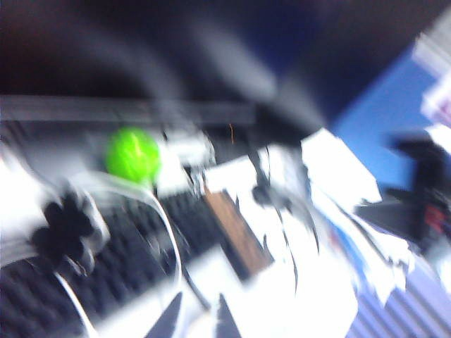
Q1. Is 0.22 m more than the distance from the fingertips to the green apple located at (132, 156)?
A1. no

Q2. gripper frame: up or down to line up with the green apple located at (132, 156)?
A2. down

